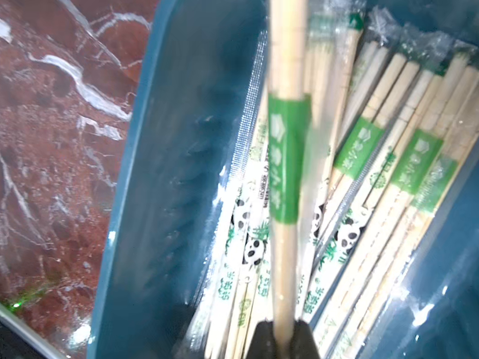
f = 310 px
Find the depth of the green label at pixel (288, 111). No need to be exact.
8 cm.
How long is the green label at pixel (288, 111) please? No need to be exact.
3 cm.
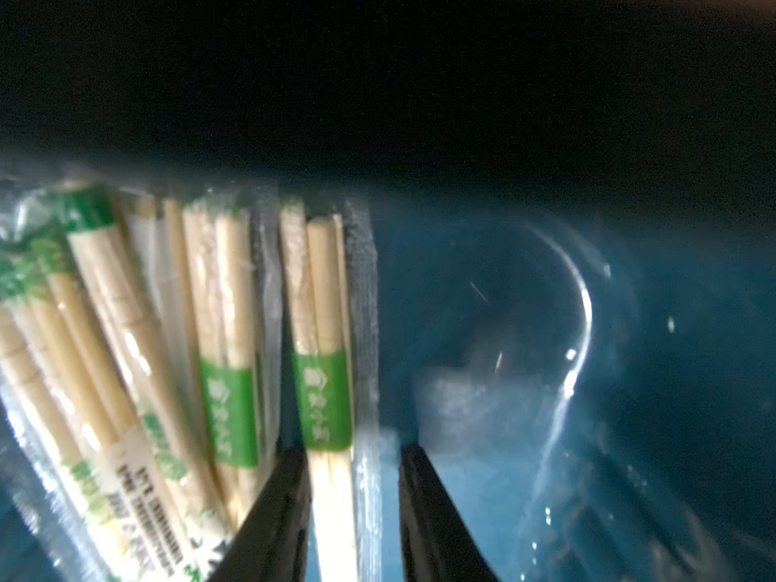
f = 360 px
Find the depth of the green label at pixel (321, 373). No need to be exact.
8 cm.
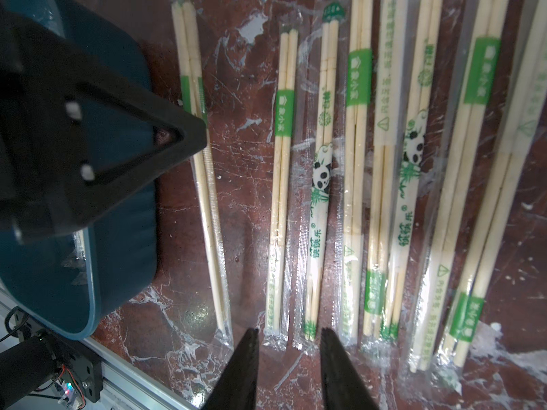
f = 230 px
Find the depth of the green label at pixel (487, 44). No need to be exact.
11 cm.
